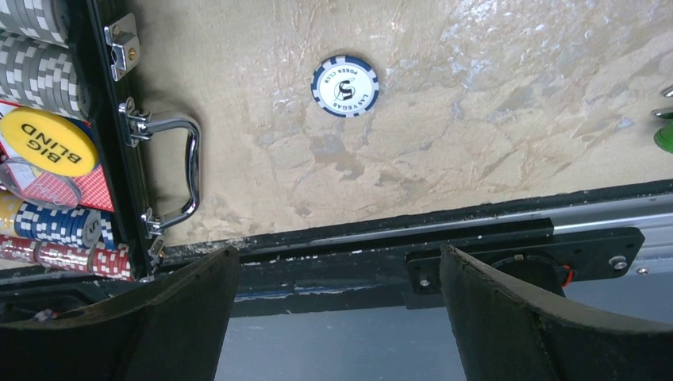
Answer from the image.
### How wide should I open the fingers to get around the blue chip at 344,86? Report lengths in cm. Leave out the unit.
4

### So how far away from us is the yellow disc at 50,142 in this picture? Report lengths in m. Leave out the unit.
0.20

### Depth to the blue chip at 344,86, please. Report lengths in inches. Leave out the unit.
8

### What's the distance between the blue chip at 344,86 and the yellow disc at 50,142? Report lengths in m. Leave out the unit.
0.18

